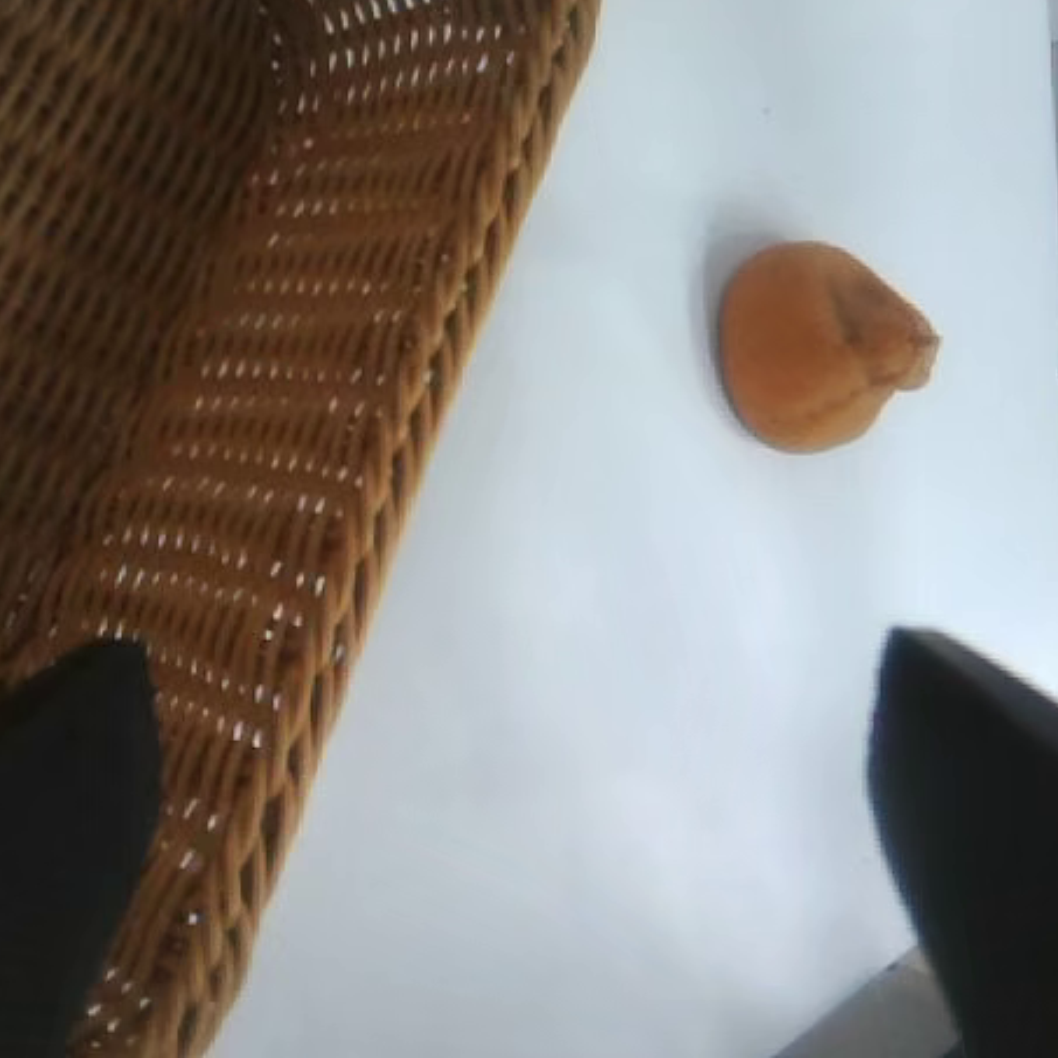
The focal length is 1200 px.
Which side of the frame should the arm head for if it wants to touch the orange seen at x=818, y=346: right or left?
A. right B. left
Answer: A.
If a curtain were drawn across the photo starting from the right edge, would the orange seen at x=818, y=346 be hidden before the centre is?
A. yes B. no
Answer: A.
